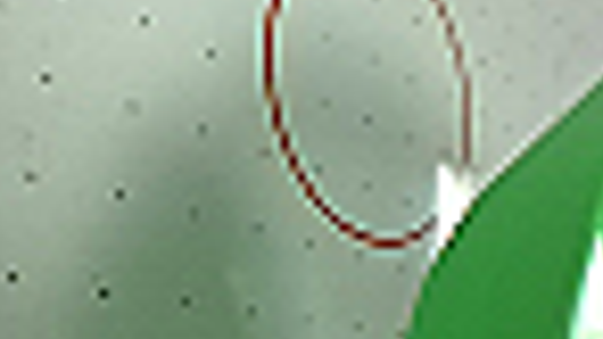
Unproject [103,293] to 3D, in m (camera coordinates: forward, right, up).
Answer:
(0.196, -0.052, -0.032)

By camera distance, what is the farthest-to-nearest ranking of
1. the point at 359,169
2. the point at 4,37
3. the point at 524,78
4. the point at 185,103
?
1. the point at 524,78
2. the point at 359,169
3. the point at 185,103
4. the point at 4,37

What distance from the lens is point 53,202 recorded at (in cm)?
18.9

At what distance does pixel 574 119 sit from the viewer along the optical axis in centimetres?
14.6

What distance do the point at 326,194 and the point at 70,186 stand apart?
0.096 m

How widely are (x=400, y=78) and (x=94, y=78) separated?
0.136m

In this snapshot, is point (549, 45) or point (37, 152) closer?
point (37, 152)

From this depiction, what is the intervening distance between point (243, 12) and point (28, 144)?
0.087 metres

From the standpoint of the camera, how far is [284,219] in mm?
245

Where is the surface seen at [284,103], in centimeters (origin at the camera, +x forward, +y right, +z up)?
(25.0, -0.5, 2.2)

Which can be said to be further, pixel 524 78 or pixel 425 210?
pixel 524 78

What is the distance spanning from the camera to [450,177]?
1.029 feet

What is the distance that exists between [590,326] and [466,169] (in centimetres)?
11.3

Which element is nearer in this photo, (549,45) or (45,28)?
(45,28)

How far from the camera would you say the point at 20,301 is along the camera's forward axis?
0.180 metres

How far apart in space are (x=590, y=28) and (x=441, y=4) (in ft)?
0.514

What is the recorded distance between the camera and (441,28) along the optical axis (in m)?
0.324

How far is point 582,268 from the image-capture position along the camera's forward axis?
0.365ft

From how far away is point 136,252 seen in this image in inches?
8.03

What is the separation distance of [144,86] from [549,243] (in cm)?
12.8

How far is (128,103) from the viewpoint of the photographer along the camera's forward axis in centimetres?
20.8

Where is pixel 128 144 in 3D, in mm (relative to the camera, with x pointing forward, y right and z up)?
(206, -47, 7)

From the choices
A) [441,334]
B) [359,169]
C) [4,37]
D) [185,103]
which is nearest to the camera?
[441,334]
